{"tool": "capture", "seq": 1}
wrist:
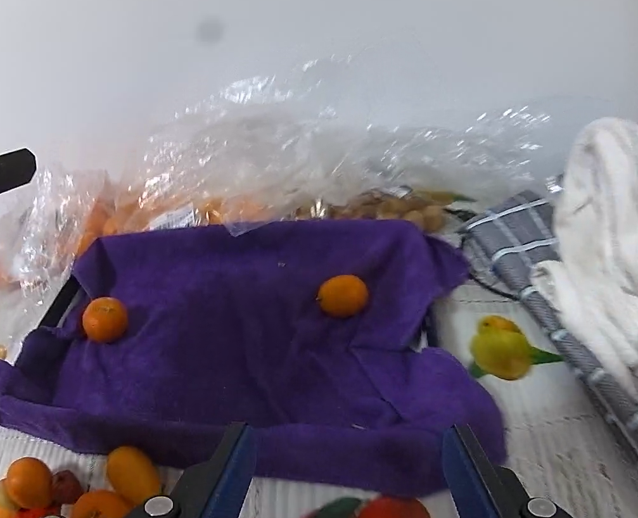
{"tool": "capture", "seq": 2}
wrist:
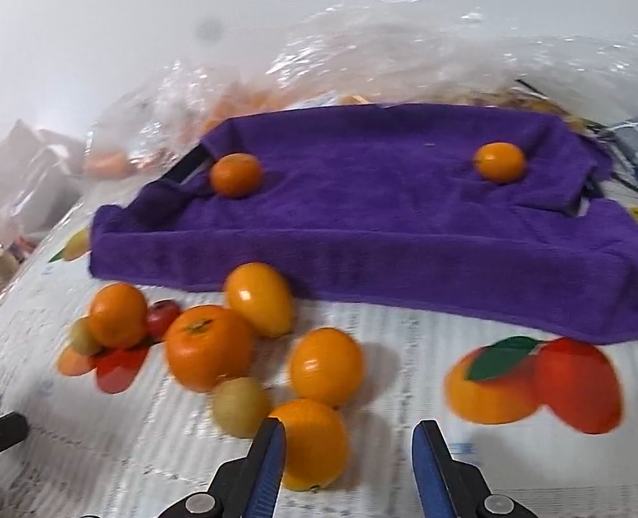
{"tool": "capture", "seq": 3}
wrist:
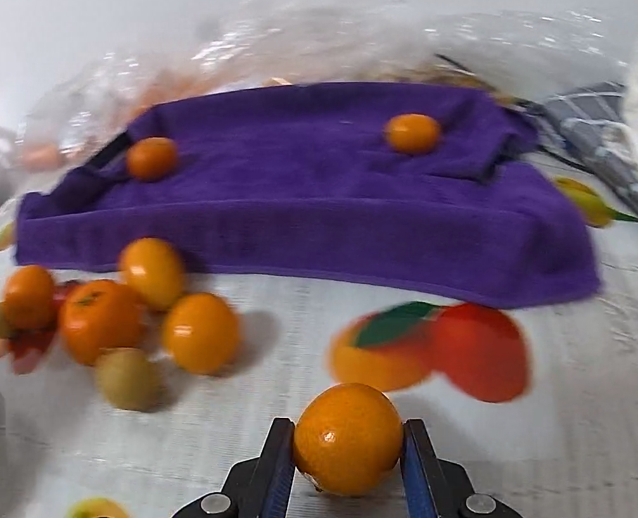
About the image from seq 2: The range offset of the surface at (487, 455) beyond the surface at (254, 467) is 4.1 cm.
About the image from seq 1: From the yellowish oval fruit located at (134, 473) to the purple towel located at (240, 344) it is 12.4 cm.
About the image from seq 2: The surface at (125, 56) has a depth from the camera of 47.6 cm.
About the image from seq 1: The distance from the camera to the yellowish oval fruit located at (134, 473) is 18.3 cm.
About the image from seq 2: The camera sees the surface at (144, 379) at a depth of 19.1 cm.
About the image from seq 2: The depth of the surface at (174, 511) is 6.5 cm.
